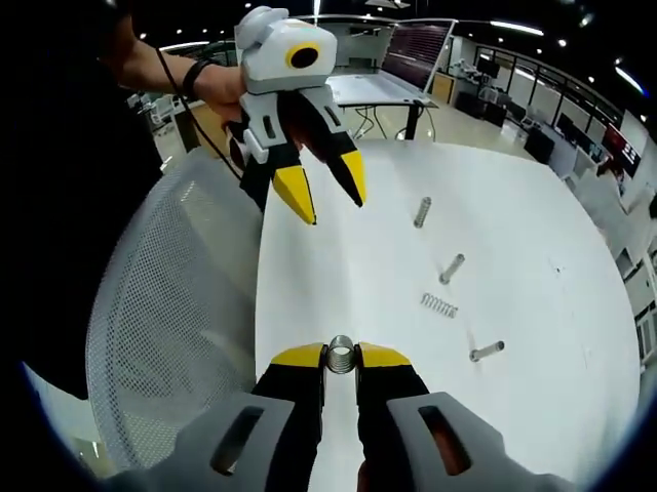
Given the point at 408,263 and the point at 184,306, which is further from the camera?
the point at 408,263

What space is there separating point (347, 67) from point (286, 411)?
20.037ft

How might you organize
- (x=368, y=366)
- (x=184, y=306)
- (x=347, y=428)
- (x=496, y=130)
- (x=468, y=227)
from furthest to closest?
(x=496, y=130)
(x=468, y=227)
(x=184, y=306)
(x=347, y=428)
(x=368, y=366)

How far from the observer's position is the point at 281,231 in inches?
13.35

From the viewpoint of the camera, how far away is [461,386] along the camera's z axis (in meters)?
0.19

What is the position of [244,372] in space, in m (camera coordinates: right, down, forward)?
(-0.124, 0.164, 0.240)

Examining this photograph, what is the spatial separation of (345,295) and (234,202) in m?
0.23

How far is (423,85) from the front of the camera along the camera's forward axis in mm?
366

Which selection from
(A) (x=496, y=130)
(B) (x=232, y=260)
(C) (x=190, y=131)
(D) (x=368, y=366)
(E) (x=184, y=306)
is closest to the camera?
(D) (x=368, y=366)

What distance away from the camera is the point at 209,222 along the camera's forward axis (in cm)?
27.0

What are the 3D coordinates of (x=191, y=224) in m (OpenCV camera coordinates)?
(-0.191, -0.034, 0.238)

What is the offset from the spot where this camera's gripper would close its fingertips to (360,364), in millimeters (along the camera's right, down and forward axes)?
(7, -11, -38)

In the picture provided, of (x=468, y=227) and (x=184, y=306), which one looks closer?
(x=184, y=306)

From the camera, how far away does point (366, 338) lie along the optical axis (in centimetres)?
23.9

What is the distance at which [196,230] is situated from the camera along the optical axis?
0.809 ft

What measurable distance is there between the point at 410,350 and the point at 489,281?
175 mm

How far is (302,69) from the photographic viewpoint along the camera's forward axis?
128 mm

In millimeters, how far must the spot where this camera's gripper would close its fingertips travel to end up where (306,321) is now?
136

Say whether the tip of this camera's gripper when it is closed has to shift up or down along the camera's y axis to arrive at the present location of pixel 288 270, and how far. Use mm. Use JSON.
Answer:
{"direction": "up", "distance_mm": 35}

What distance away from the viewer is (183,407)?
14.3 centimetres

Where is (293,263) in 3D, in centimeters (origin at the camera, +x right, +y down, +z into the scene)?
(-6.2, 1.9, 30.2)

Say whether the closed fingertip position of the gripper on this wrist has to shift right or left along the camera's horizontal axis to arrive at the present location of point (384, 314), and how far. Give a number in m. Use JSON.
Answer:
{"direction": "right", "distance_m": 0.055}

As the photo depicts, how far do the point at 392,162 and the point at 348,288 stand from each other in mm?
336

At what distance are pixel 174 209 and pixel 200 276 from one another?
0.09 m

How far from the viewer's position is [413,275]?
11.42 inches

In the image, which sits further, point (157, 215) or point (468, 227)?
point (468, 227)

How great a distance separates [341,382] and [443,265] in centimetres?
21.7
